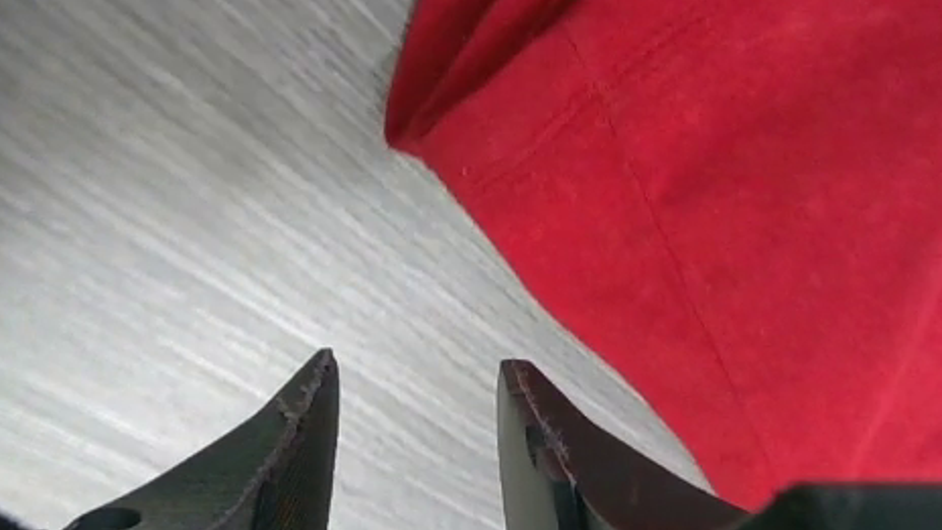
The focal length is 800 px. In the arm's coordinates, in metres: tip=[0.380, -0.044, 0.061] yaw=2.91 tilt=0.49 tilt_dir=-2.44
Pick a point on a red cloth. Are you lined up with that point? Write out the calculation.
Red cloth: pixel (804, 128)
Spot straight below the gripper: (360, 256)
Offset right in the image ≈ 0.112 m
Offset up in the image ≈ 0.024 m
Image right, in the arm's axes = (cos(yaw), sin(yaw)) = (cos(2.91), sin(2.91)) = (-0.973, 0.230)
Image up, in the arm's axes = (-sin(yaw), cos(yaw)) = (-0.230, -0.973)
Move = offset right × image right + offset up × image up = 0.112 × (-0.973, 0.230) + 0.024 × (-0.230, -0.973) = (-0.114, 0.002) m
New position = tip + move = (0.380, -0.044) + (-0.114, 0.002) = (0.266, -0.042) m
Distance to move = √((-0.114)² + 0.002²) = 0.114 m
Lined up (within 0.02 m)? 0.114 ≥ 0.02, so no
